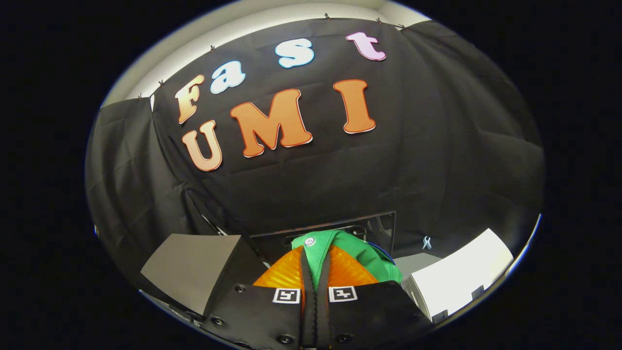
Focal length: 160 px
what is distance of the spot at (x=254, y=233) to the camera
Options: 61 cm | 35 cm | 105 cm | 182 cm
105 cm
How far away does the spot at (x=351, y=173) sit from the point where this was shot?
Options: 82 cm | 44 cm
82 cm
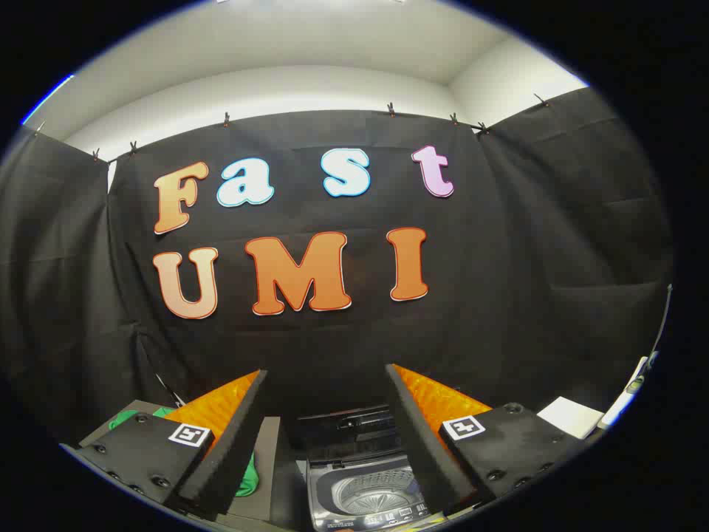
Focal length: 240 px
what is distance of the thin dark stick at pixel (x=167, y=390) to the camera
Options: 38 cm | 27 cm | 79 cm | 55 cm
79 cm
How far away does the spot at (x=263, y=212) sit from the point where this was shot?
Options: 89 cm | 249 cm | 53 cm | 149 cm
89 cm
